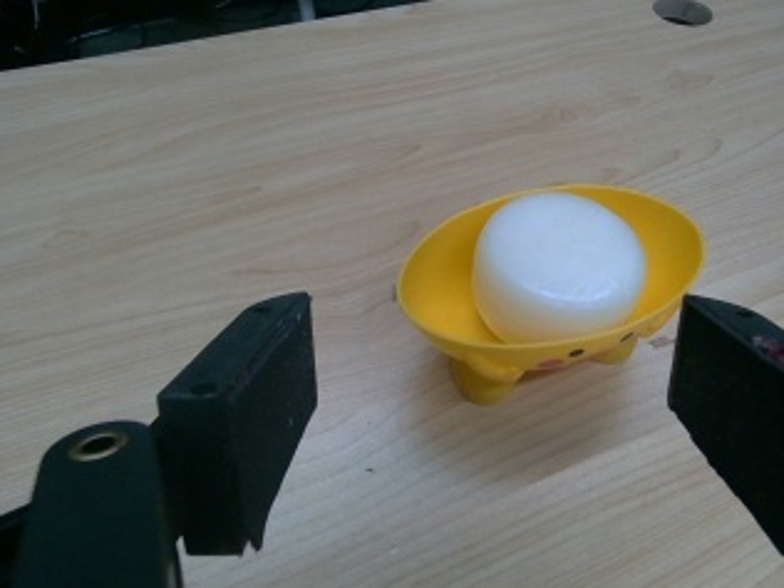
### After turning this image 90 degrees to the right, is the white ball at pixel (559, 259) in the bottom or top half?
Bottom.

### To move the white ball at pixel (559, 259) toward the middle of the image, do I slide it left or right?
Left.

